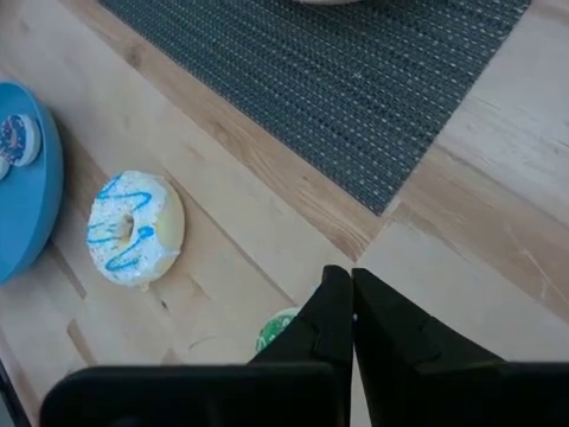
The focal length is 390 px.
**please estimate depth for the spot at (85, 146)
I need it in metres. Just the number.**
0.361

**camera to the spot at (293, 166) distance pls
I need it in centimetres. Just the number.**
24.2

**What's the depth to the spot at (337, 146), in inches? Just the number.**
8.9

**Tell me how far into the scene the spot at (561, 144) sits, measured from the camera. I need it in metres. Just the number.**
0.167

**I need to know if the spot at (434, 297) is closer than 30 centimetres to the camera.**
yes

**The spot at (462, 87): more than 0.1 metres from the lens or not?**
yes

